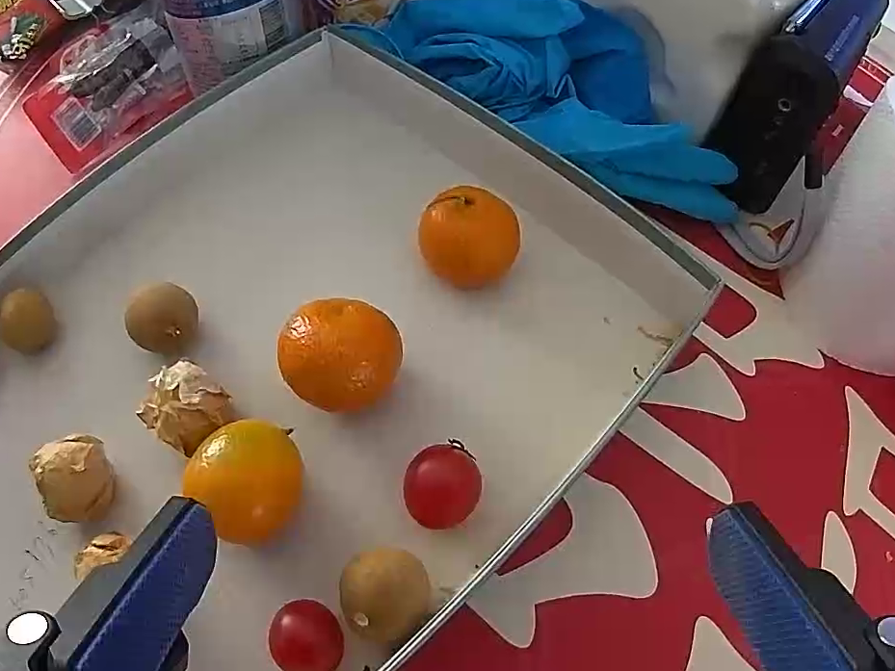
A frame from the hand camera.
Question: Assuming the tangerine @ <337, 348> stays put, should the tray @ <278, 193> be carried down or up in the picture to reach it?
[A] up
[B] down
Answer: B

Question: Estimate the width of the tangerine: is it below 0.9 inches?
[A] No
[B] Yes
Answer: A

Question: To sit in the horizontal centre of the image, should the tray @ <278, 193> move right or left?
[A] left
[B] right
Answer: B

